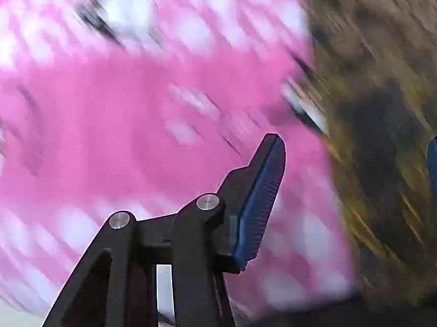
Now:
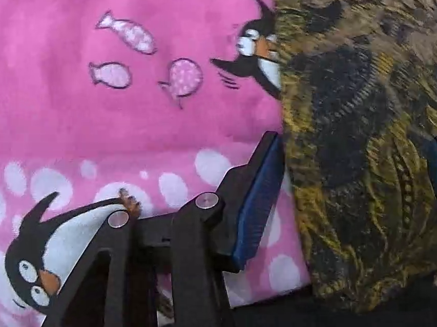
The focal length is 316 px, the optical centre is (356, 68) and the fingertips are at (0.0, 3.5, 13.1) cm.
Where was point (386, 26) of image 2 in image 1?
[413, 61]
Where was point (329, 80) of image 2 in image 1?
[365, 118]
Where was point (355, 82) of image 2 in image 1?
[388, 116]
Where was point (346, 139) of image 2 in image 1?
[383, 164]
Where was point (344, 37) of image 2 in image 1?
[374, 80]
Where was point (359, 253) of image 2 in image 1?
[402, 258]
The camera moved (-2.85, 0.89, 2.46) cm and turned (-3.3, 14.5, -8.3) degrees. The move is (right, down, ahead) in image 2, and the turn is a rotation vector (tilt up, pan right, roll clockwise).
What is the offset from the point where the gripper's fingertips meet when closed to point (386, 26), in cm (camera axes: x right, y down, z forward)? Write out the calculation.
In image 1: (413, 61)
Lens distortion: small
Corrected for the turn = (413, 61) rotated by (3.3, -14.5, 8.3) degrees = (334, 45)
Shift in x = 334 - 386 = -52 px
Pixels from centre = 334 - 356 = -22 px
Depth = (focal length * move right - pixels from centre * move ahead) / shift = (316 * (-2.85) - (-22) * 2.46) / (-52) = (-900.6 - (-54.12)) / (-52) = -846.48 / (-52) = 16.3 cm
Right of the camera = (x - centre x) * depth / focal length = (386 - 356) * 16.3 / 316 = 1.5 cm
Down from the camera = (y - centre y) * depth / focal length = (26 - 68) * 16.3 / 316 = -2.2 cm
From the fingertips = (right, down, depth) - fingertips = (1.5, -2.2, 16.3) - (0.0, 3.5, 13.1) = (1.5, -5.7, 3.2) cm
Between the fingers? no
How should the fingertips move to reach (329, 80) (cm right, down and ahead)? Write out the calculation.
In image 1: (365, 118)
Lens distortion: small
Corrected for the turn = (365, 118) rotated by (3.3, -14.5, 8.3) degrees = (278, 95)
Shift in x = 278 - 329 = -51 px
Pixels from centre = 278 - 356 = -78 px
Depth = (focal length * move right - pixels from centre * move ahead) / shift = (316 * (-2.85) - (-78) * 2.46) / (-51) = (-900.6 - (-191.88)) / (-51) = -708.72 / (-51) = 13.9 cm
Right of the camera = (x - centre x) * depth / focal length = (329 - 356) * 13.9 / 316 = -1.2 cm
Down from the camera = (y - centre y) * depth / focal length = (80 - 68) * 13.9 / 316 = 0.5 cm
From the fingertips = (right, down, depth) - fingertips = (-1.2, 0.5, 13.9) - (0.0, 3.5, 13.1) = (-1.2, -3.0, 0.8) cm
Between the fingers? no
